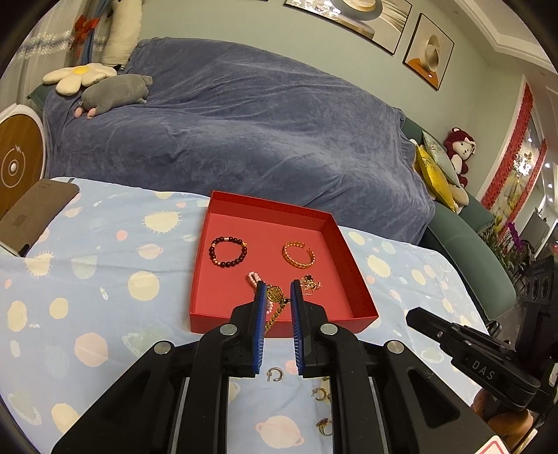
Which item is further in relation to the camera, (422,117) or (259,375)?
(422,117)

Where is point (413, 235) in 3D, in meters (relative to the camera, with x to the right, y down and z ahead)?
(0.768, 0.006, 1.084)

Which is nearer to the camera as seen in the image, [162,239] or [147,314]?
[147,314]

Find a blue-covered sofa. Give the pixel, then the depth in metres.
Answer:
(227, 122), 0.916 metres

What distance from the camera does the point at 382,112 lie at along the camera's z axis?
1.299 metres

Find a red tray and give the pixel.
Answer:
(279, 323)

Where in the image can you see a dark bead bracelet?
(227, 250)

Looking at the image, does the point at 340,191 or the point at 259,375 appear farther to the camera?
the point at 340,191

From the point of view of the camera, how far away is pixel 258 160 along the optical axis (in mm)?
799

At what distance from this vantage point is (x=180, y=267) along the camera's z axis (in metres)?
0.279

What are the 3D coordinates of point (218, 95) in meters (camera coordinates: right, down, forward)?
(-0.330, -0.746, 0.956)

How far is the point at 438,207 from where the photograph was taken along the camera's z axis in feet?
3.761

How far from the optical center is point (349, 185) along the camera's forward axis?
914mm

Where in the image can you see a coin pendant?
[274,294]

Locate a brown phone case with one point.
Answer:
(33, 216)

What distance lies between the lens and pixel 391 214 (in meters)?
1.008

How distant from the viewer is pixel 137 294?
0.222 meters

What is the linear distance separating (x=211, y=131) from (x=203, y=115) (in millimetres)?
271

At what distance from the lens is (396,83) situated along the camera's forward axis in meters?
1.285

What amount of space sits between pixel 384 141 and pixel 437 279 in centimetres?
110.9

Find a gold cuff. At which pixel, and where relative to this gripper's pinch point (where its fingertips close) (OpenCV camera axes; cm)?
(299, 254), offset (3.4, 0.0, 25.1)

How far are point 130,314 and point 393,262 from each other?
52.9 cm

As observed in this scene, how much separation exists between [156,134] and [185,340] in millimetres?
791
